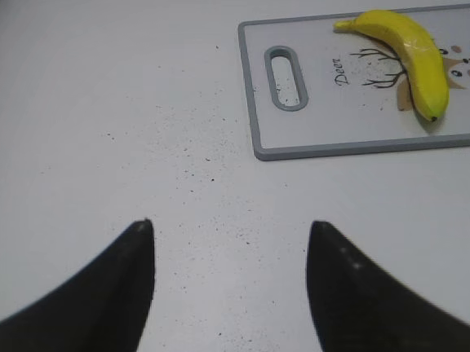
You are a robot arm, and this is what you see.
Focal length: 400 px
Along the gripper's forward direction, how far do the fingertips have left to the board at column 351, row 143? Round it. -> About 0.28 m.
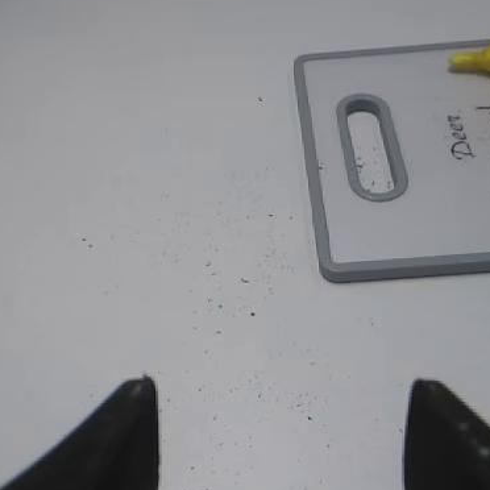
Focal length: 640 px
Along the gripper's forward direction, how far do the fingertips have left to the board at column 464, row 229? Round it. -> About 0.30 m.
